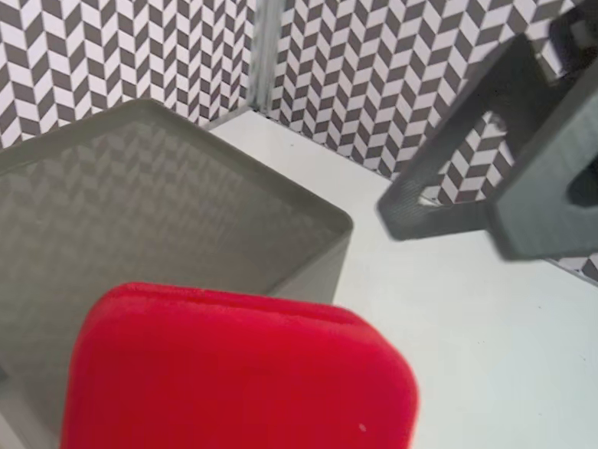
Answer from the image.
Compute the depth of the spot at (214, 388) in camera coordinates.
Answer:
approx. 7.9 centimeters
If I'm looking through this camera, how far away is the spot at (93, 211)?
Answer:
approx. 28.5 centimeters
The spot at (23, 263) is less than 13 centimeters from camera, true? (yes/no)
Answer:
no
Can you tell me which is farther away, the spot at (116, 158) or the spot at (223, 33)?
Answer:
the spot at (223, 33)
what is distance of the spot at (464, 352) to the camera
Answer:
approx. 56.0 centimeters
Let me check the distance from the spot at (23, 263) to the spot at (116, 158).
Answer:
approx. 10.3 centimeters
